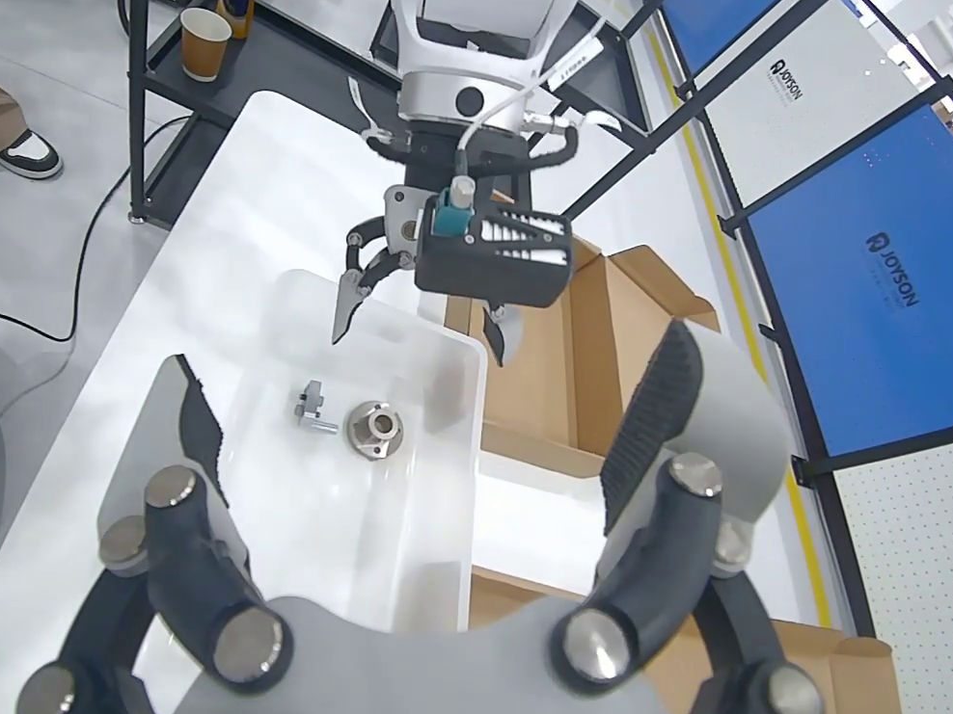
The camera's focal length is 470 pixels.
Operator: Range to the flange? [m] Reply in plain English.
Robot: Around 0.415 m.
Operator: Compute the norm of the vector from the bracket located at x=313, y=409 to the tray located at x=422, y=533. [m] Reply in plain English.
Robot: I get 0.139 m.
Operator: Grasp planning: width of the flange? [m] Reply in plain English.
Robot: About 0.049 m across.
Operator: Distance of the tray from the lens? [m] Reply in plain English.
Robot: Roughly 0.397 m.
